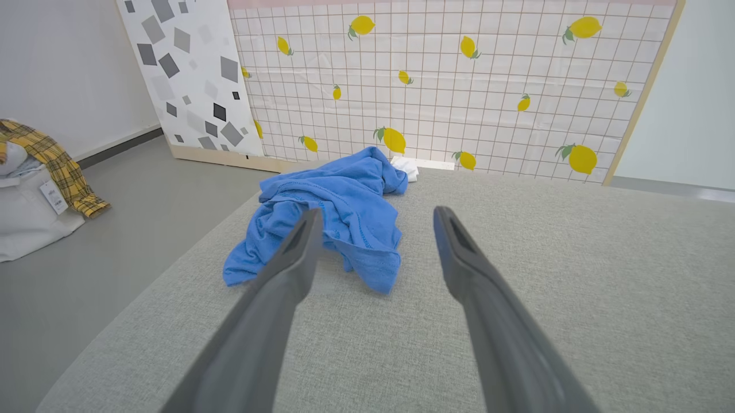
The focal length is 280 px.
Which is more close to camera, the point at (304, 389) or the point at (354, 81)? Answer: point at (304, 389)
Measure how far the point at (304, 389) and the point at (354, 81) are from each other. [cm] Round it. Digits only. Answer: 89
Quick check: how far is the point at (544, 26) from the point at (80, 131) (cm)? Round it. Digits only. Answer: 202
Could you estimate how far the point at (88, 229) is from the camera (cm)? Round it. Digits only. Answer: 101
